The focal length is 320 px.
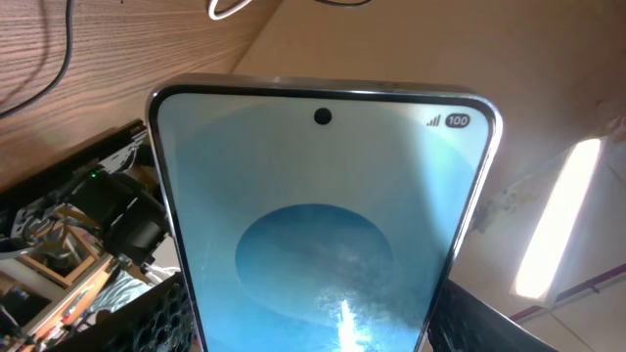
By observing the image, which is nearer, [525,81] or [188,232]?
[188,232]

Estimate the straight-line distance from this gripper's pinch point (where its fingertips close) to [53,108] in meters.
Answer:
0.357

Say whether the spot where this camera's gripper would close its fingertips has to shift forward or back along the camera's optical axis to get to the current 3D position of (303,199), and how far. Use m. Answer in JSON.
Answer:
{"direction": "back", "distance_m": 0.022}

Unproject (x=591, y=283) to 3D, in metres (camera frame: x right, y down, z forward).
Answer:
(1.538, 0.588, 1.739)

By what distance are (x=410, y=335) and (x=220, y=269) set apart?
0.196ft

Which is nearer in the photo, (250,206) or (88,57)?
(250,206)

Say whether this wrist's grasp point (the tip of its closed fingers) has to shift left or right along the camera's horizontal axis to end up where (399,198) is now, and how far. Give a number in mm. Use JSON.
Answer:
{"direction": "right", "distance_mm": 21}

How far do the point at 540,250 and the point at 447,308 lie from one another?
2.096 meters

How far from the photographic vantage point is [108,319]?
0.063 metres

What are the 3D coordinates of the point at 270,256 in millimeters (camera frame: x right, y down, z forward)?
(-11, 20, 81)

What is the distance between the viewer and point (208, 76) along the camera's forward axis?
0.210ft

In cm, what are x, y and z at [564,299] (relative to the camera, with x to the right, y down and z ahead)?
(144.4, 70.6, 180.3)

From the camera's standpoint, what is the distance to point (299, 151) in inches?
2.66

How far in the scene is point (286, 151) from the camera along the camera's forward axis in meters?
0.067

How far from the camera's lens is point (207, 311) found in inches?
3.51

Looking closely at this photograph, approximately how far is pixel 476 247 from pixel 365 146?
2954 millimetres

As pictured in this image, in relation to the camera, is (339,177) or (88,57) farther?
(88,57)

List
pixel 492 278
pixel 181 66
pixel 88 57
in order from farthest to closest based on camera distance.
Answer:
pixel 492 278
pixel 181 66
pixel 88 57

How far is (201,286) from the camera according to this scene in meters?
0.085

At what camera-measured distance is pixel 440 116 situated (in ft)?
0.211

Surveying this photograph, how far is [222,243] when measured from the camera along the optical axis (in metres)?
0.079

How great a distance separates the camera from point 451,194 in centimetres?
7.3

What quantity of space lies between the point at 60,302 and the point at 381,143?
1.656 metres

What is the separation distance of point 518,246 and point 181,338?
9.445 ft

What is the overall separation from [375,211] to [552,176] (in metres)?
3.004

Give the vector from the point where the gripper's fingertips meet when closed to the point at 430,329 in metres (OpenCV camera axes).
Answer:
(0.037, 0.013, 0.002)

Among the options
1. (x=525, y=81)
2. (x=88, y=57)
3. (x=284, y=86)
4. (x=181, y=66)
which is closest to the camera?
(x=284, y=86)
